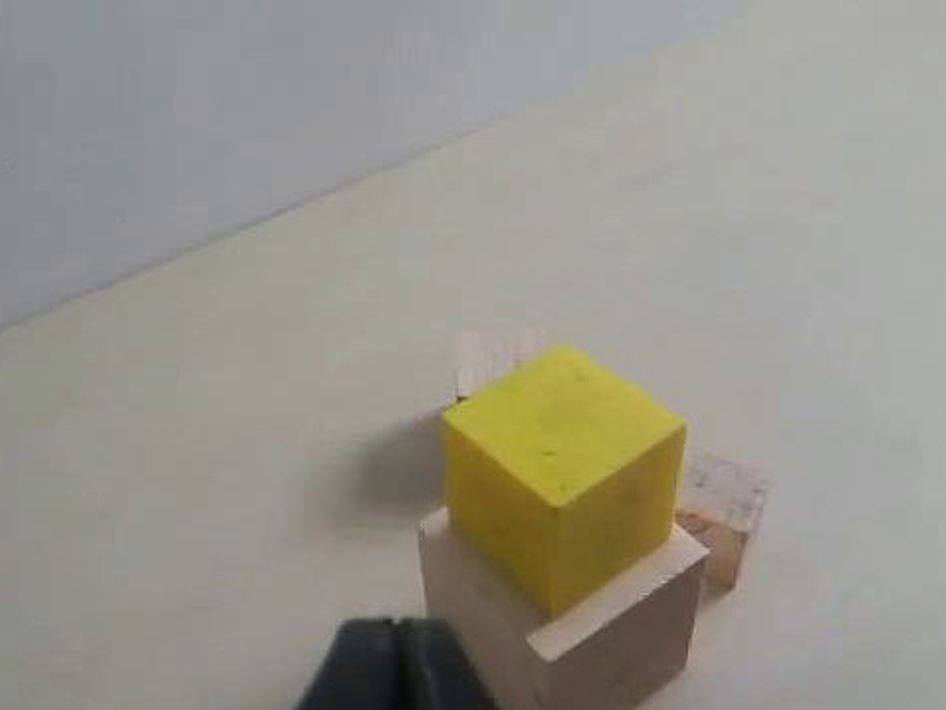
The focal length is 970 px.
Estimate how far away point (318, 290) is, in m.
0.632
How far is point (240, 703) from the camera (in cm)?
42.6
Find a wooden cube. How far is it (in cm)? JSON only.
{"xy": [564, 675], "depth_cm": 34.7}
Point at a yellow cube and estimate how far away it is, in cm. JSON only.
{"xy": [564, 455], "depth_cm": 32.0}
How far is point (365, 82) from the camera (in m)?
0.686
